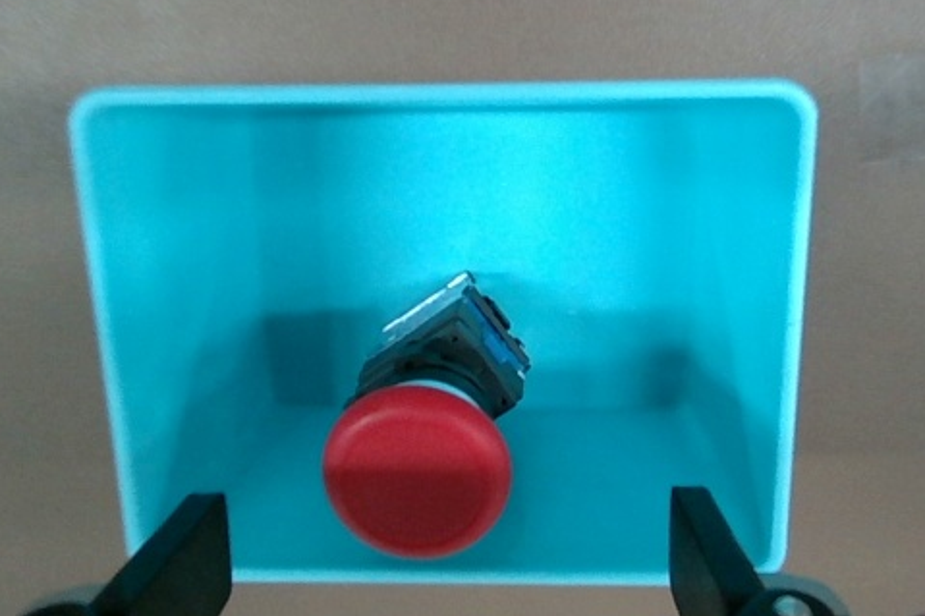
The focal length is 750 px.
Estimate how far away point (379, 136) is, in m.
0.212
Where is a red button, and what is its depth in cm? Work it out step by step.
Location: (414, 458)
Edge pixels: (341, 420), (494, 522)
Apparent span = sqrt((494 - 341)^2 + (522 - 420)^2) = 184 px
True span ≈ 3.7 cm
Distance = focal length * true span / apparent span = 750 * 3.7 / 184 = 15.1 cm
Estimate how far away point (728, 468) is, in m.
0.184
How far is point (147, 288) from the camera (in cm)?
16.4
